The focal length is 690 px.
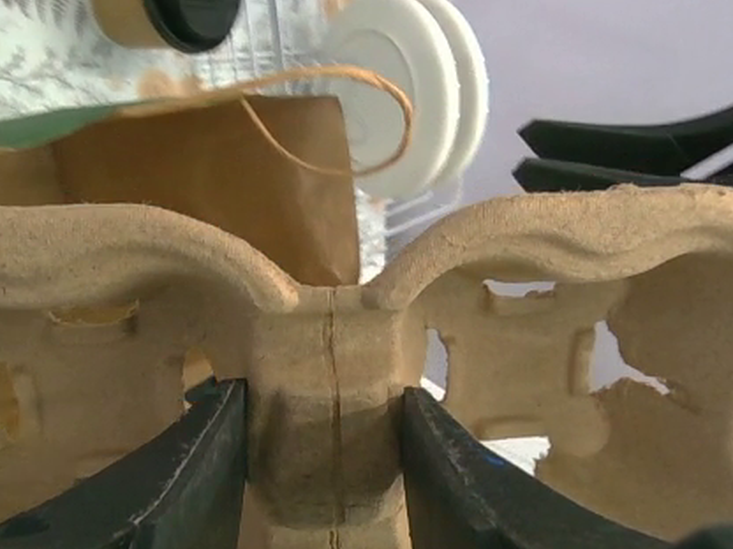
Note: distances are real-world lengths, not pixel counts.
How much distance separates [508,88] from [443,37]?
0.260 m

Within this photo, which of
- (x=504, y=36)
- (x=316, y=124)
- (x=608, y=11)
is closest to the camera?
(x=316, y=124)

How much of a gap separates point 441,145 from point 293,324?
1.759 feet

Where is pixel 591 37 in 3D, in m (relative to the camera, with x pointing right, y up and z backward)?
(0.253, 0.266, -0.805)

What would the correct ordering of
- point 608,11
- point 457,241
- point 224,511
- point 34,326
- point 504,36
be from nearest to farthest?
point 224,511 < point 457,241 < point 34,326 < point 608,11 < point 504,36

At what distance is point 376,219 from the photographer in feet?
2.975

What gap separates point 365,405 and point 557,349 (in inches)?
2.52

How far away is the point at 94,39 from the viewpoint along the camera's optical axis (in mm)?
543

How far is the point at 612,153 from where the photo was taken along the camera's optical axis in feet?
1.282

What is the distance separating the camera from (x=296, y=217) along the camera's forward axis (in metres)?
0.391

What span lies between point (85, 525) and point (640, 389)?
6.05 inches

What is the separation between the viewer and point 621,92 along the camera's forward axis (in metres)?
0.798

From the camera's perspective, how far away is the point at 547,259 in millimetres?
137

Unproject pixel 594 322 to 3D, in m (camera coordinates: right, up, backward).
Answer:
(0.058, -0.012, -0.178)

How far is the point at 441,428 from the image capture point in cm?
10.9

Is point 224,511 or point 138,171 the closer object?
point 224,511

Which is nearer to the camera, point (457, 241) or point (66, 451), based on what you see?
point (457, 241)

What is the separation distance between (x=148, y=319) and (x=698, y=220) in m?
0.118

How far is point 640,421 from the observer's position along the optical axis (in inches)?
7.12

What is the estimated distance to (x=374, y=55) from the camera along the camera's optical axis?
0.669 meters

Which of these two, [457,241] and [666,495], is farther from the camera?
[666,495]

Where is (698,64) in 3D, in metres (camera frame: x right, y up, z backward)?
(0.348, 0.220, -0.752)

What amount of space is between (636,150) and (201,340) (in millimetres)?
309
